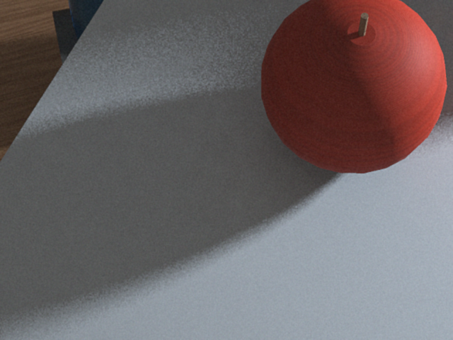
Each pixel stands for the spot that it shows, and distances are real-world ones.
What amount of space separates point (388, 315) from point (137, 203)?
10.0cm

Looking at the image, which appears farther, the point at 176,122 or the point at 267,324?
the point at 176,122

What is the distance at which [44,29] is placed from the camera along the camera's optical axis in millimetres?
1236

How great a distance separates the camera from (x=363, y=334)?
0.402 meters

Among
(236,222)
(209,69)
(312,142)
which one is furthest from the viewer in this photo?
(209,69)

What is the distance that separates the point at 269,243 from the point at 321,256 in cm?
2.0

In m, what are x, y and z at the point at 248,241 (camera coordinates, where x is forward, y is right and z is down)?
(0.419, 0.008, 0.026)

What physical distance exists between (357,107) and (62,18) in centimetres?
71.9

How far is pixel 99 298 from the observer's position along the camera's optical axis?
0.408 m

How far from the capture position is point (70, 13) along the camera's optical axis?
3.510 feet

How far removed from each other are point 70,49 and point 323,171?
2.133 feet

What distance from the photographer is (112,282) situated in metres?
0.411

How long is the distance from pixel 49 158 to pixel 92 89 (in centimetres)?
3.4

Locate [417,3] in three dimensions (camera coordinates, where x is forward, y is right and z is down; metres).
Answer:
(0.468, 0.078, -0.068)

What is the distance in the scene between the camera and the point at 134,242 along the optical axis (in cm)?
41.8

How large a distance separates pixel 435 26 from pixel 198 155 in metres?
0.112

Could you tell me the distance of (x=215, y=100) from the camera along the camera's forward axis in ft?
1.464

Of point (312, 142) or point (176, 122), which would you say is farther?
point (176, 122)

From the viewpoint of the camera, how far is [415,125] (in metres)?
0.393

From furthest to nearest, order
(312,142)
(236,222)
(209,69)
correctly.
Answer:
(209,69), (236,222), (312,142)

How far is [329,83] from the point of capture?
38.4 centimetres

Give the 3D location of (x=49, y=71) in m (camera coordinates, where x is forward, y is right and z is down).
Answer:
(1.211, -0.186, -0.104)
